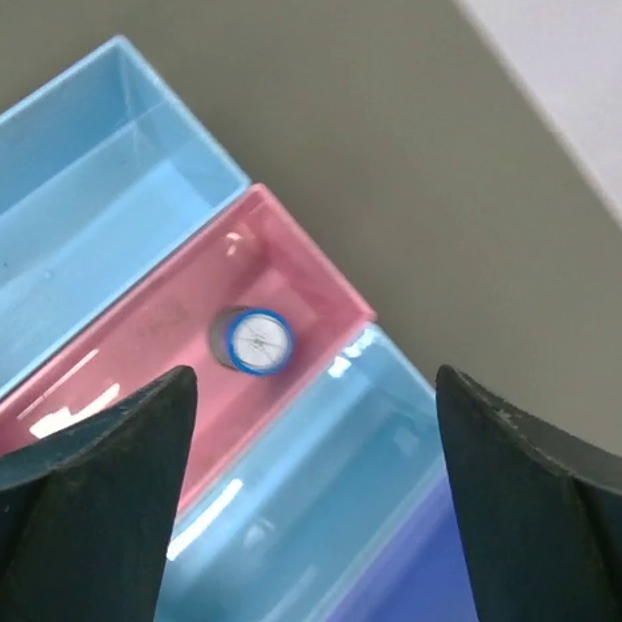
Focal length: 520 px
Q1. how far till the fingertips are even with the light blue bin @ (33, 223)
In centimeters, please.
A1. 10.8 centimeters forward.

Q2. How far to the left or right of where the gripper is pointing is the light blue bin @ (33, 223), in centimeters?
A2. Maybe 13.6 centimeters to the left.

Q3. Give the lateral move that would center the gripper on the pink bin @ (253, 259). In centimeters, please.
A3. Maybe 3.6 centimeters to the left.

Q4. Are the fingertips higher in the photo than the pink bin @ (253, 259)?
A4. No.

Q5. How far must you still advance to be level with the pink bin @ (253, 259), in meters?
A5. Approx. 0.118 meters.

